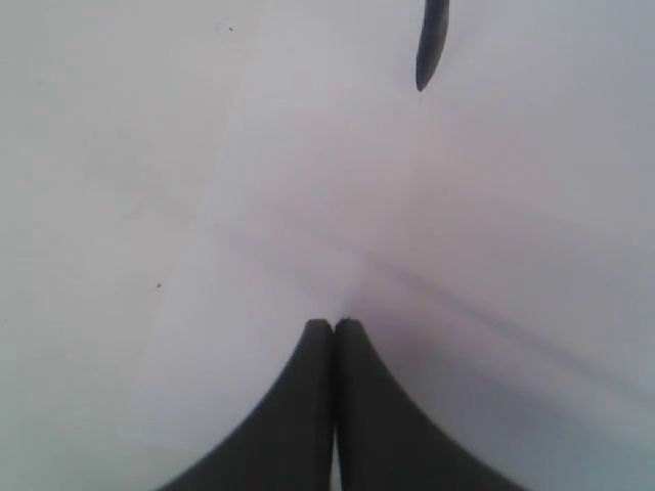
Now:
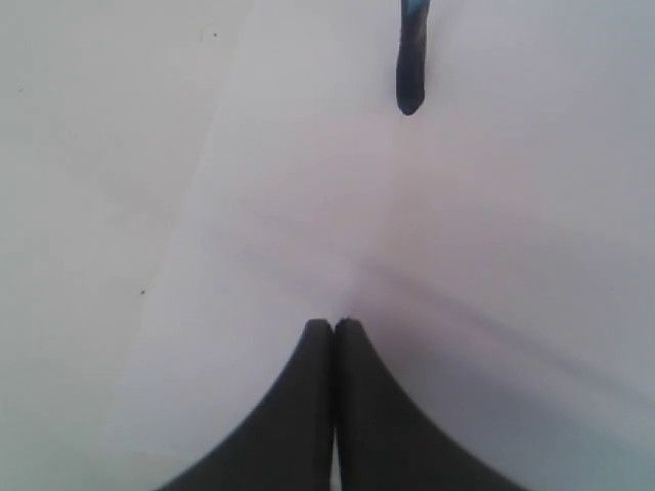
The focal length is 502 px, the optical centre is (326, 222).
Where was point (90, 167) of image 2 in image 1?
[106, 160]
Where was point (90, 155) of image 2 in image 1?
[106, 149]
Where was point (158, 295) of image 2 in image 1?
[174, 288]
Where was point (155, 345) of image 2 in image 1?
[171, 338]
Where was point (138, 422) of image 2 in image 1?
[156, 415]
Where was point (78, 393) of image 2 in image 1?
[95, 385]
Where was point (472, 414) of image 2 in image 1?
[491, 411]
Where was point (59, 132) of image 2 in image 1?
[76, 125]
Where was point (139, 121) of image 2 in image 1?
[155, 114]
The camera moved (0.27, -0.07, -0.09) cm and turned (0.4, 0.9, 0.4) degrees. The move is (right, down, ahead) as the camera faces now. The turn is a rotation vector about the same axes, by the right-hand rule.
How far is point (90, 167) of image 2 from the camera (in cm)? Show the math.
Match in image 1: (106, 160)
Lens distortion: small
Without the rotation = (106, 160) rotated by (-0.4, -0.9, -0.4) degrees = (96, 165)
Shift in x = 96 - 90 = 6 px, too small to triangulate
Depth ~ 17.4 cm
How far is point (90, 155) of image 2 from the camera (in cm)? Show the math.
Match in image 1: (106, 149)
Lens distortion: small
Without the rotation = (106, 149) rotated by (-0.4, -0.9, -0.4) degrees = (96, 154)
Shift in x = 96 - 90 = 6 px, too small to triangulate
Depth ~ 17.7 cm
